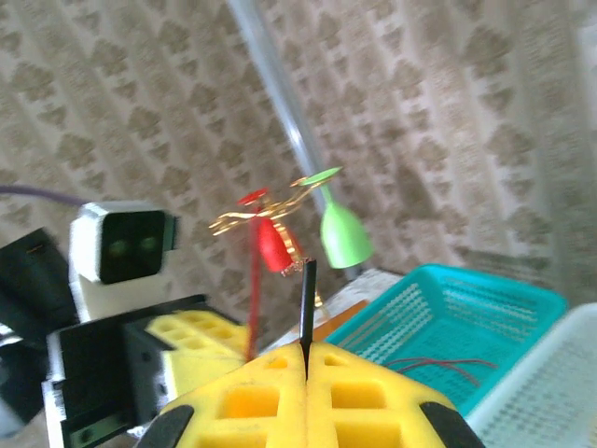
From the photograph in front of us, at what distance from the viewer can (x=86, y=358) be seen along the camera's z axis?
179mm

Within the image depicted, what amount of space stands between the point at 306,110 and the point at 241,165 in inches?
8.10

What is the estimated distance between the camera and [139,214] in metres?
0.199

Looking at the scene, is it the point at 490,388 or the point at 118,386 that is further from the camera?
the point at 490,388

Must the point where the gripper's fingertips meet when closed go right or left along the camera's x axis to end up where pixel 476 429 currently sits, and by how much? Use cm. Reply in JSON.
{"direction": "right", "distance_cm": 18.2}

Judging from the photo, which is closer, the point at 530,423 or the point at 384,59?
the point at 530,423

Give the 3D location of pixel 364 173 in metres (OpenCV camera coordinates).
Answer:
(0.143, -0.114, 0.826)

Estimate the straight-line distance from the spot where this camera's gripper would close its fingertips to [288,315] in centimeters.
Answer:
89.4

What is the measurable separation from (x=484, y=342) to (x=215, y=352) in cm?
56.3

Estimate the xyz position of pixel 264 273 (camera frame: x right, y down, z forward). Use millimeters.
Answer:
(-93, 126, 918)

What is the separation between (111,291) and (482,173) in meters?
0.563

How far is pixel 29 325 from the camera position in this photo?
0.227 meters

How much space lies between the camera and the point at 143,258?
0.682ft

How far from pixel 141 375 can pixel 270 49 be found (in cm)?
82.1

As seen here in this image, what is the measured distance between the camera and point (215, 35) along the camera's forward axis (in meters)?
0.812

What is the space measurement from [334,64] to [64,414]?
0.707m

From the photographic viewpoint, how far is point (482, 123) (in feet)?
1.767

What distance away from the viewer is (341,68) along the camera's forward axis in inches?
27.97

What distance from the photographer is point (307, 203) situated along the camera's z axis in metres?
0.965

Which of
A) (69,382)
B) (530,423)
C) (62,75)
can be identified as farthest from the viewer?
(62,75)

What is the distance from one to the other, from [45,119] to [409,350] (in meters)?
0.792

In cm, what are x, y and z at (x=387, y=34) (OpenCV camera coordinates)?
(14.1, -30.9, 59.0)

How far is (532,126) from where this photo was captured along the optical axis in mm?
485

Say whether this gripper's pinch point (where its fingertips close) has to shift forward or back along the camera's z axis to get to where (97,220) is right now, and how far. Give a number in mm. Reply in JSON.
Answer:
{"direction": "forward", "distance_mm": 89}

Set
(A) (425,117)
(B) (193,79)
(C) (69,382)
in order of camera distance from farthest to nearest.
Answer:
1. (B) (193,79)
2. (A) (425,117)
3. (C) (69,382)

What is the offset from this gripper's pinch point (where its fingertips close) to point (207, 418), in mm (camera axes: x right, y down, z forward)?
(-17, -3, -33)

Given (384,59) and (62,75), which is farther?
(62,75)
